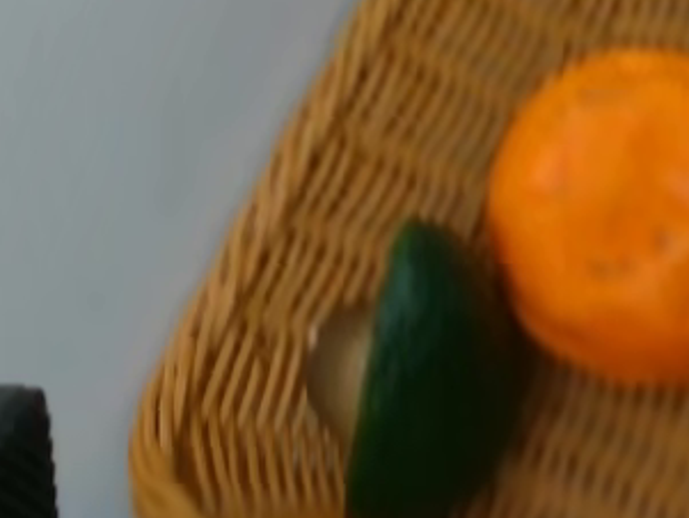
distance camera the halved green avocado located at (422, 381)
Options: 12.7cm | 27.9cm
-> 27.9cm
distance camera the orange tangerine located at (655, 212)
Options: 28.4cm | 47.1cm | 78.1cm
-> 28.4cm
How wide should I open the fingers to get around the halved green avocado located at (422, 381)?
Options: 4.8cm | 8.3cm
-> 4.8cm
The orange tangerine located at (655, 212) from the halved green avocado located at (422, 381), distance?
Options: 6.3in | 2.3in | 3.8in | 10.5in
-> 2.3in
